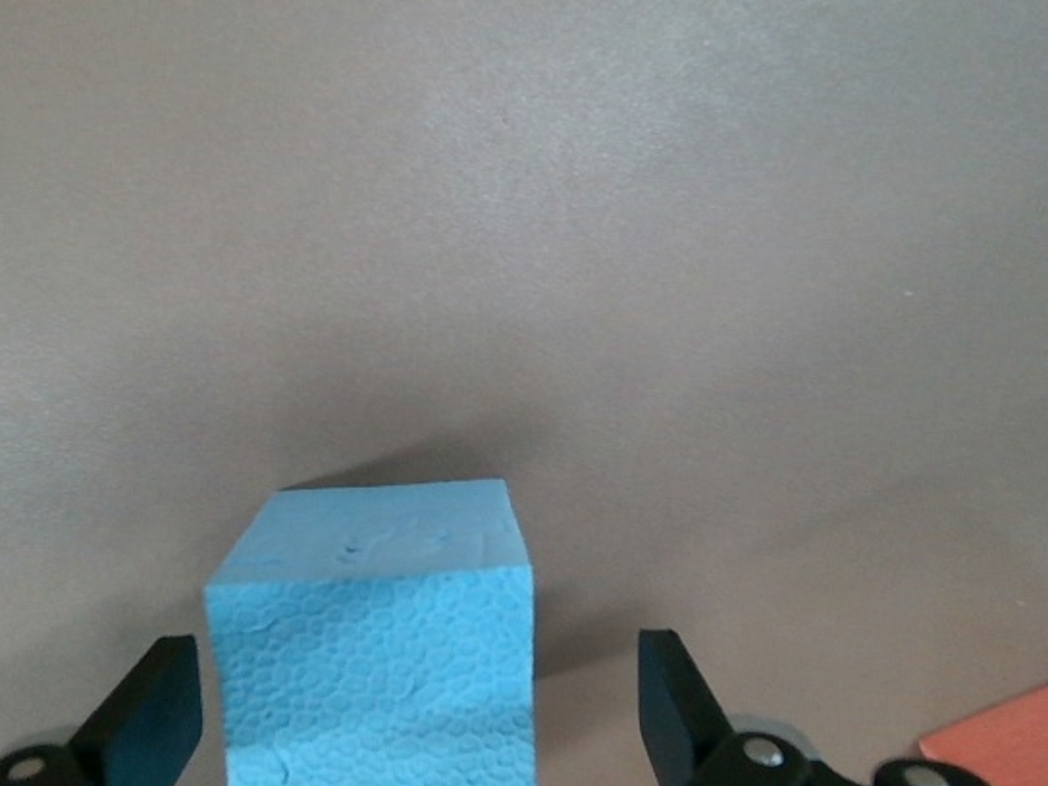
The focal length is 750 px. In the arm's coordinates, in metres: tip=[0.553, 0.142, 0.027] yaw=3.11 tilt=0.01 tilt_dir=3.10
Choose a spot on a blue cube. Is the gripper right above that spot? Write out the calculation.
Blue cube: pixel (374, 673)
Going straight down, the gripper lands at: (419, 646)
Error right in the picture ~ -0.006 m
Error up in the picture ~ 0.008 m, after correcting for the viewing angle (in raw pixels, the point is below the landing spot)
Picture right, in the arm's axes = (cos(yaw), sin(yaw)) = (cos(3.11), sin(3.11)) = (-1.000, 0.032)
Picture up, in the arm's axes = (-sin(yaw), cos(yaw)) = (-0.032, -1.000)
Move = error right * picture right + error up * picture up = -0.006 * (-1.000, 0.032) + 0.008 * (-0.032, -1.000) = (0.006, -0.008) m
New position = tip + move = (0.553, 0.142) + (0.006, -0.008) = (0.559, 0.134) m
Distance to move = sqrt(0.006**2 + (-0.008)**2) = 0.010 m
Lined up (within 0.02 m)? 0.010 < 0.02, so yes
